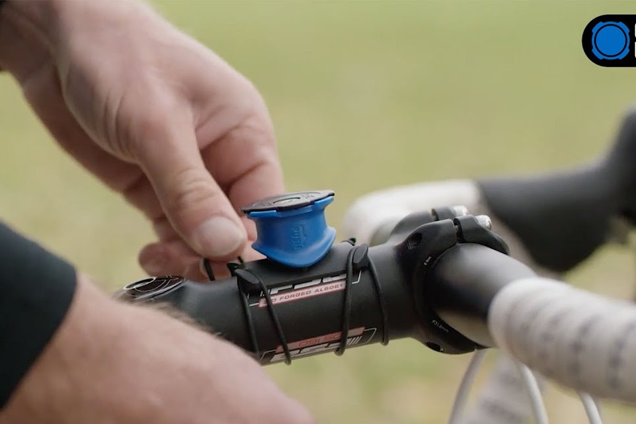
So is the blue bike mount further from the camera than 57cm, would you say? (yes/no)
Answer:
no
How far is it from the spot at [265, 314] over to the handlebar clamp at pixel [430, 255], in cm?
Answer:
The distance separating the spot at [265, 314] and the handlebar clamp at pixel [430, 255] is roughly 5.8cm.
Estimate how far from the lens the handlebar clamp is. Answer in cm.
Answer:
The range from the camera to the handlebar clamp is 44.5cm.
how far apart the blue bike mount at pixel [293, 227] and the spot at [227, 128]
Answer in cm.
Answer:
The blue bike mount at pixel [293, 227] and the spot at [227, 128] are 11.2cm apart.
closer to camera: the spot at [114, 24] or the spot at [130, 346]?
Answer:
Looking at the spot at [114, 24] and the spot at [130, 346], the camera sits closer to the spot at [130, 346].
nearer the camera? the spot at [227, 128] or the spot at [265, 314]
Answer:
Weighing the spot at [227, 128] against the spot at [265, 314] for camera distance, the nearer is the spot at [265, 314].
